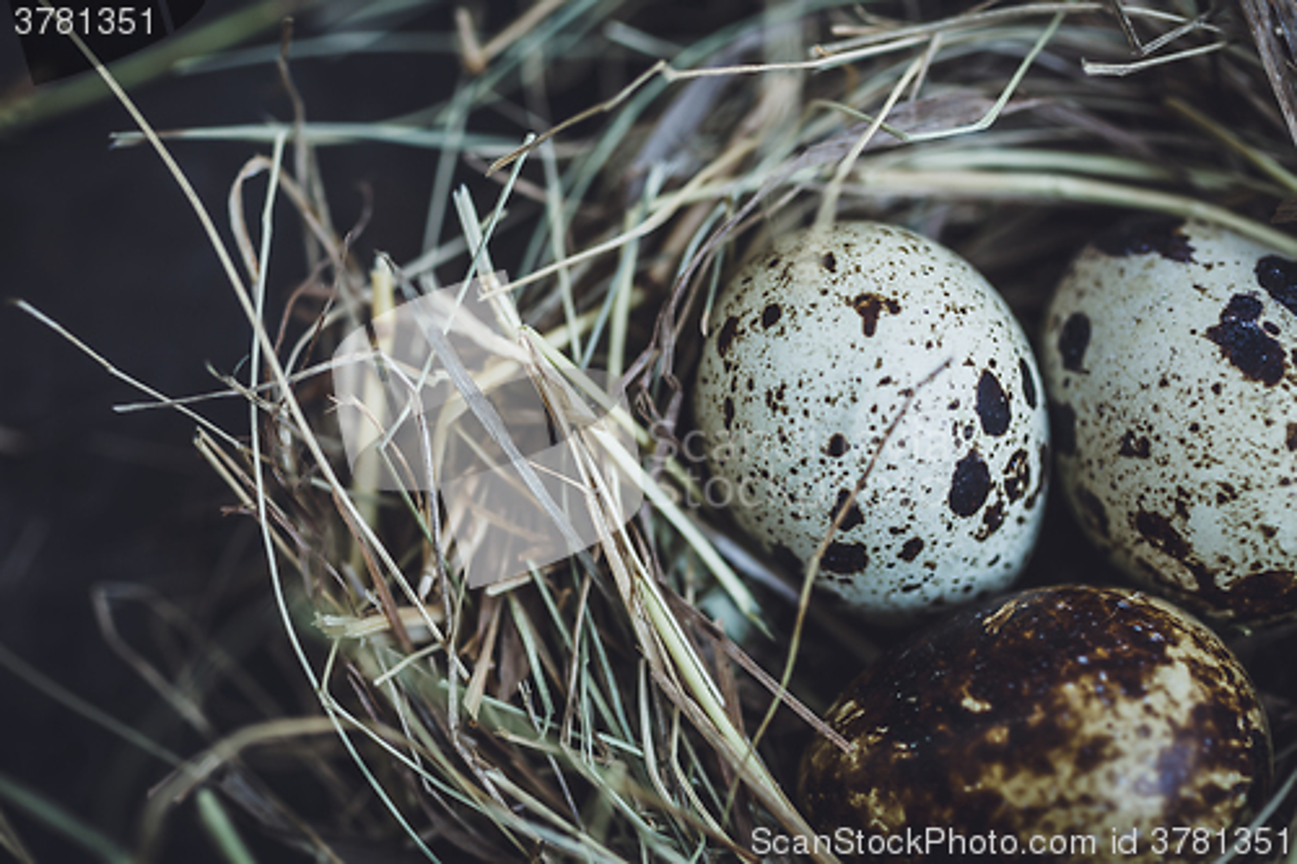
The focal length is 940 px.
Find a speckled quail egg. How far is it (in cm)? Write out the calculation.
Pixel: (1044, 738)
Edges: (805, 758), (1261, 717)
Apparent span = sqrt((1261 - 805)**2 + (758 - 717)**2) = 458 px
Actual span ~ 3.1 cm
Distance = focal length * actual span / apparent span = 940 * 3.1 / 458 = 6.4 cm
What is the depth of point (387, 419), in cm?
8.3
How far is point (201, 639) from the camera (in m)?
0.092
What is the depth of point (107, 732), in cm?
9.1
